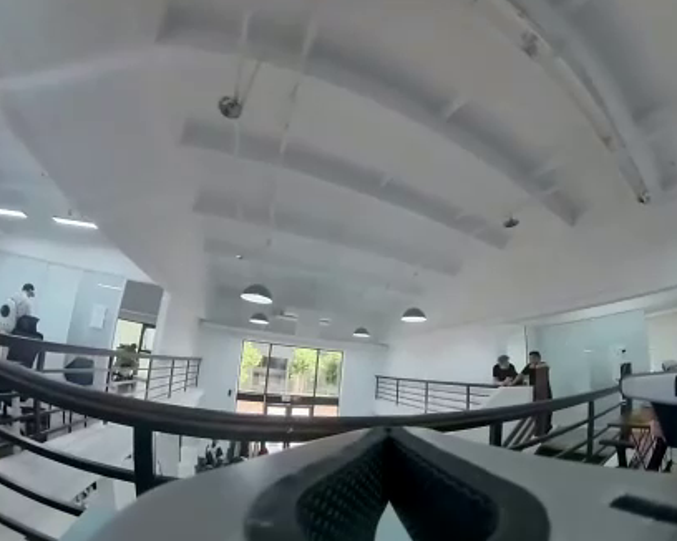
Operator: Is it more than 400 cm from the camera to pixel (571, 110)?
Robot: no
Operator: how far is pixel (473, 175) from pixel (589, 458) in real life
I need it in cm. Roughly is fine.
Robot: 356 cm
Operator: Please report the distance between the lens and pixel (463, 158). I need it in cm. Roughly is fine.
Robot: 290 cm
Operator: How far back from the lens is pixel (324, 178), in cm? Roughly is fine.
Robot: 354 cm
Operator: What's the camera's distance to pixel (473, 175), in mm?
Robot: 3112 mm
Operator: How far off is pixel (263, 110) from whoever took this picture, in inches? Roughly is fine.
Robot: 109 in
